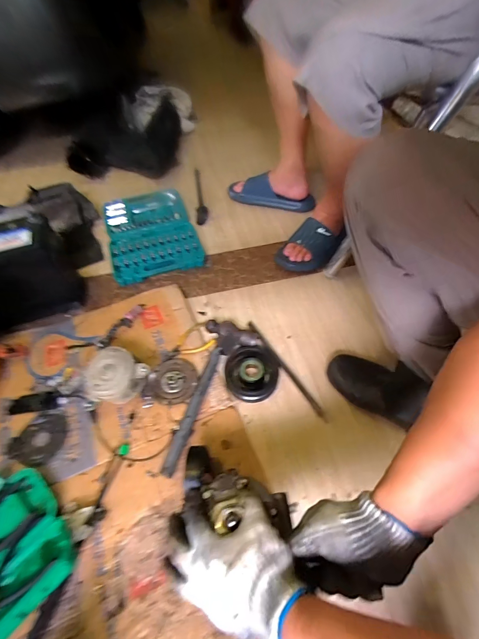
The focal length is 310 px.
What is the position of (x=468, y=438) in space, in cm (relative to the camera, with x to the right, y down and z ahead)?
(19.2, 9.9, 26.3)

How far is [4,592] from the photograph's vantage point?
16.93 inches

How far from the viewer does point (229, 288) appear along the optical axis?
2.707ft

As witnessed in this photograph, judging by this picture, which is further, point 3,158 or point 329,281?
point 3,158

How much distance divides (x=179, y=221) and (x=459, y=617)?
3.325 ft

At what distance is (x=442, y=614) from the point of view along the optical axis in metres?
0.428

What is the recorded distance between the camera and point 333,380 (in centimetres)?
63.2

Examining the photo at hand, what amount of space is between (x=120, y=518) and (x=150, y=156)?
1161mm

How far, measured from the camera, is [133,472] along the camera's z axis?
21.67 inches

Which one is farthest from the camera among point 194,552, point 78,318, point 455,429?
point 78,318

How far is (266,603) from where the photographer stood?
27.6 centimetres

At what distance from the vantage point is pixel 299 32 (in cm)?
80.8

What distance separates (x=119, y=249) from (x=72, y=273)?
14.2 centimetres

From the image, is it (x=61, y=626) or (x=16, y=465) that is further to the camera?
(x=16, y=465)

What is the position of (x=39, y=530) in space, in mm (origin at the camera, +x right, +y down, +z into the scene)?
(-311, 327, 488)

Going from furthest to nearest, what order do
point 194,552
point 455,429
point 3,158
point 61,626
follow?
point 3,158, point 61,626, point 194,552, point 455,429

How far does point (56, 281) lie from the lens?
82.5 cm

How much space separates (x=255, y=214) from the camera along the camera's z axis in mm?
1035

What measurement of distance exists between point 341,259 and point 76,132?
1.230 meters

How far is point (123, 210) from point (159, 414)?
2.330ft

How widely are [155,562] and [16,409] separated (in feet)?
1.286

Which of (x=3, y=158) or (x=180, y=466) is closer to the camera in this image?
(x=180, y=466)

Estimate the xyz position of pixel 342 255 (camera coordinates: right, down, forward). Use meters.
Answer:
(0.266, -0.164, 0.811)
